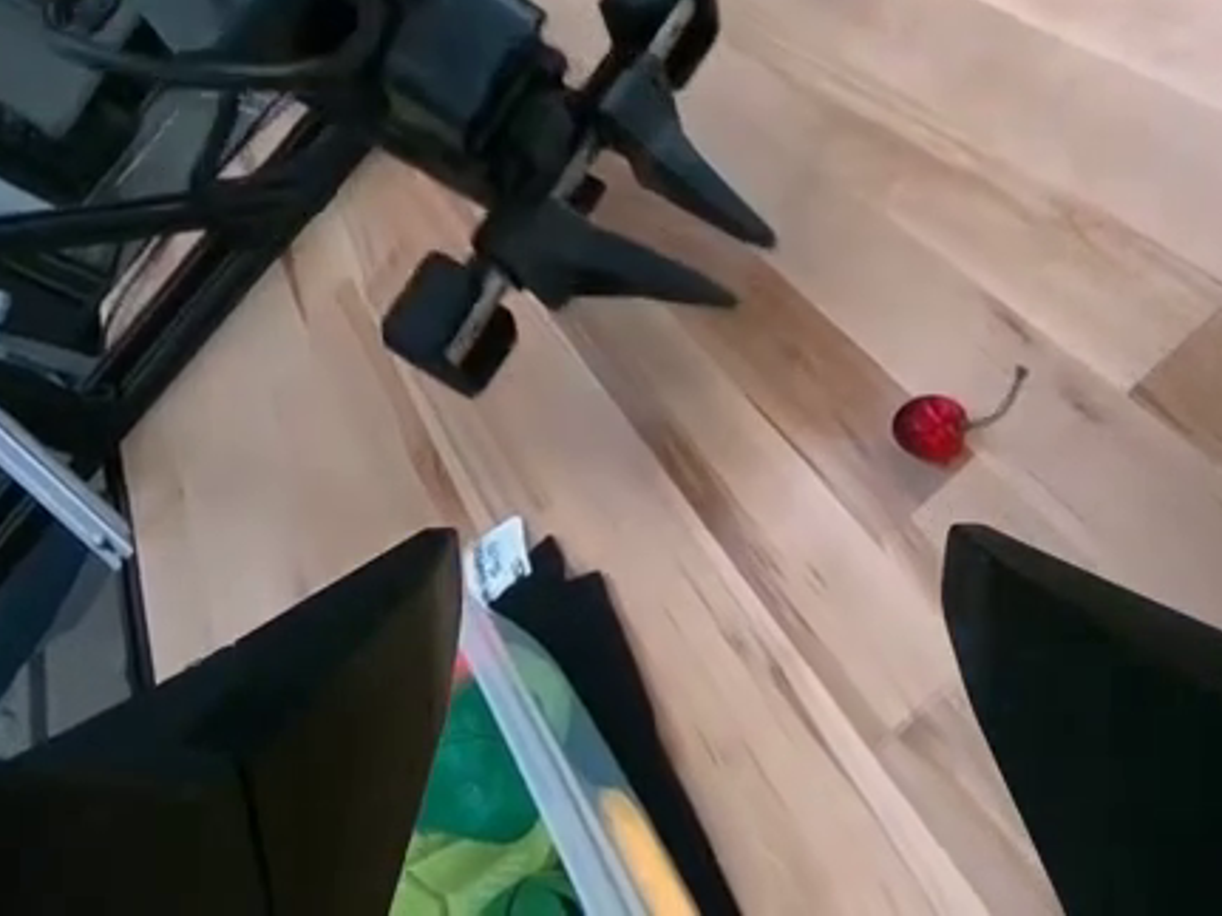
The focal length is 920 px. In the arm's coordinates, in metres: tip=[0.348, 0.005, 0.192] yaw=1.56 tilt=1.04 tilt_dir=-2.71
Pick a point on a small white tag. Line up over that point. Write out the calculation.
Small white tag: pixel (500, 565)
Spot straight below the gripper: (1102, 777)
Error right in the picture ≈ -0.210 m
Error up in the picture ≈ 0.102 m
Picture right, in the arm's axes = (cos(yaw), sin(yaw)) = (cos(1.56), sin(1.56)) = (0.011, 1.000)
Picture up, in the arm's axes = (-sin(yaw), cos(yaw)) = (-1.000, 0.011)
Move = error right · picture right + error up · picture up = -0.210 · (0.011, 1.000) + 0.102 · (-1.000, 0.011) = (-0.104, -0.209) m
Goal = tip + move = (0.348, 0.005) + (-0.104, -0.209) = (0.244, -0.204) m
Distance to move = √((-0.104)² + (-0.209)²) = 0.233 m
Lined up already (within 0.02 m)? 0.233 ≥ 0.02, so no
